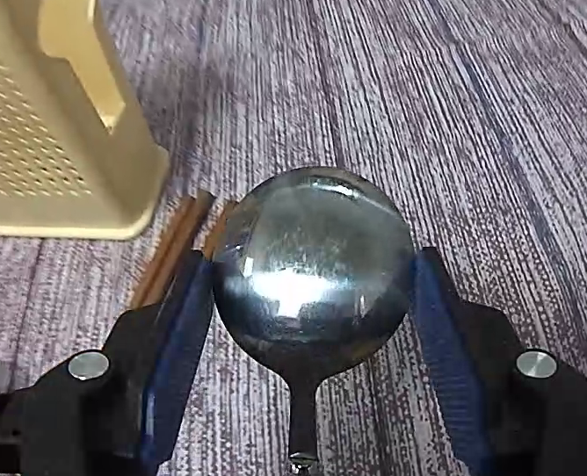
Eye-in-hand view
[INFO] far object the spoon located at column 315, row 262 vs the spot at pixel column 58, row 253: spot at pixel column 58, row 253
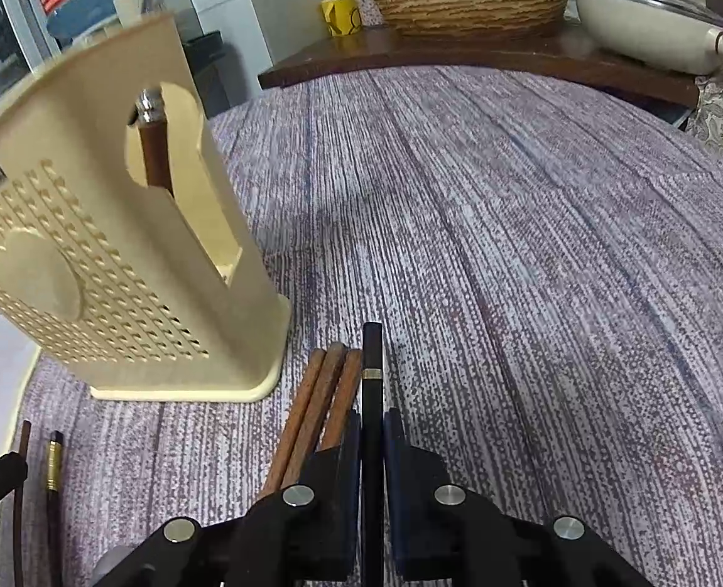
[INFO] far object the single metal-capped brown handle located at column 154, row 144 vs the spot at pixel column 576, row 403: spot at pixel column 576, row 403
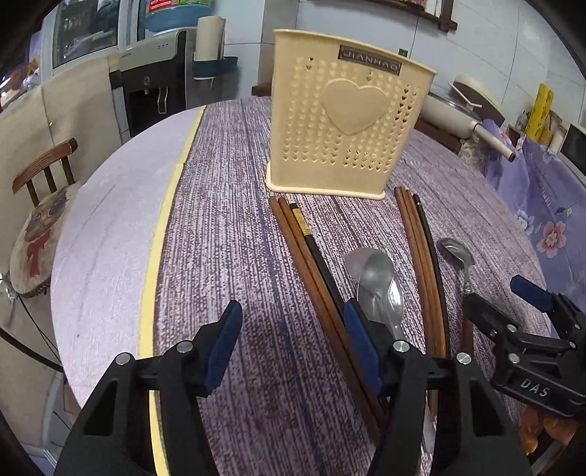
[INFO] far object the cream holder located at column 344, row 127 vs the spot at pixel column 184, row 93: spot at pixel column 184, row 93
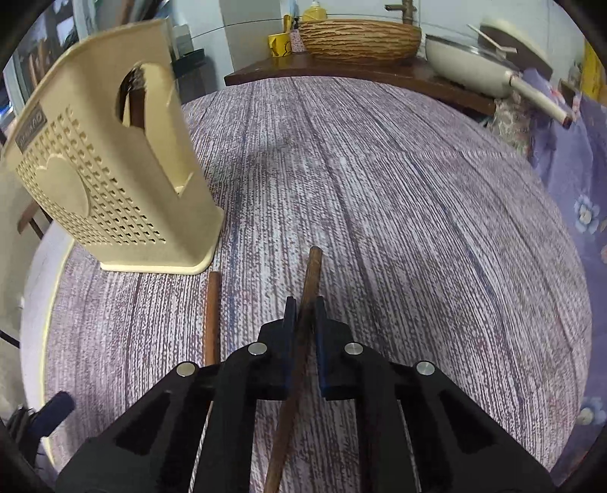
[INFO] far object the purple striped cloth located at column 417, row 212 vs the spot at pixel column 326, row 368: purple striped cloth located at column 417, row 212
